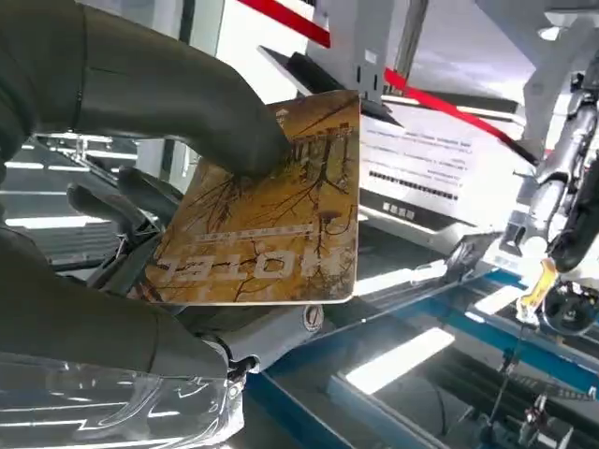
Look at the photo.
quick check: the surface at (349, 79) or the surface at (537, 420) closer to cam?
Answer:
The surface at (349, 79)
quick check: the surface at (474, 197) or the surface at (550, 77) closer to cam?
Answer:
The surface at (550, 77)
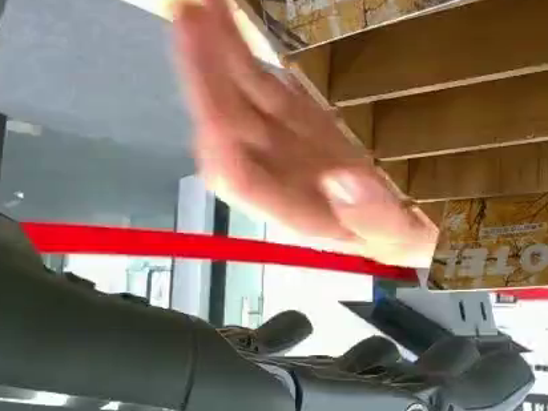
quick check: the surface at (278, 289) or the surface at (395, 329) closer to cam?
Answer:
The surface at (395, 329)
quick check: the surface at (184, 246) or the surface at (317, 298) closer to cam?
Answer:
The surface at (184, 246)
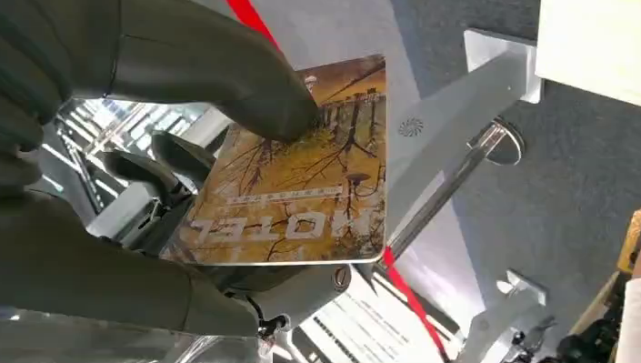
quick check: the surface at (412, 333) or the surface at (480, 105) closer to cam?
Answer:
The surface at (480, 105)
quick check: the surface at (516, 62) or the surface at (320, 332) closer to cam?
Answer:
The surface at (516, 62)
